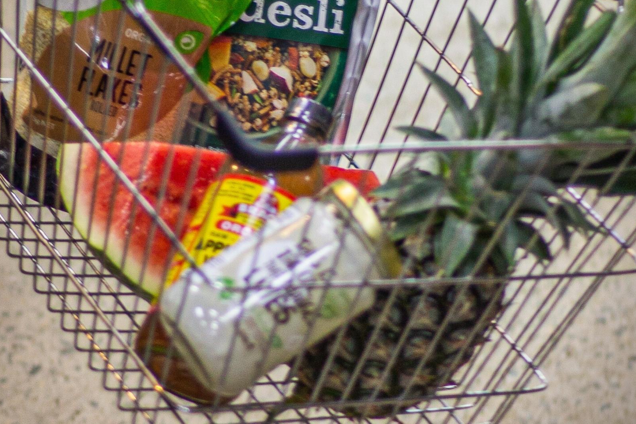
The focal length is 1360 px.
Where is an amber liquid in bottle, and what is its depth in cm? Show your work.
Location: (232, 227)
Endpoints: (153, 373), (309, 100)
Apparent size = √((309 − 153)² + (373 − 100)²) = 314 px
True size ≈ 17.2 cm
Distance = focal length × true size / apparent size = 1360 × 17.2 / 314 = 74.5 cm
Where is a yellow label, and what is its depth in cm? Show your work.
Location: (229, 217)
Endpoints: (168, 271), (274, 183)
Apparent size = √((274 − 168)² + (271 − 183)²) = 138 px
True size ≈ 7.6 cm
Distance = focal length × true size / apparent size = 1360 × 7.6 / 138 = 74.9 cm
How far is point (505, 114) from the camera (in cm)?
70.4
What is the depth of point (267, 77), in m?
0.951
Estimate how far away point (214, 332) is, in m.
0.682
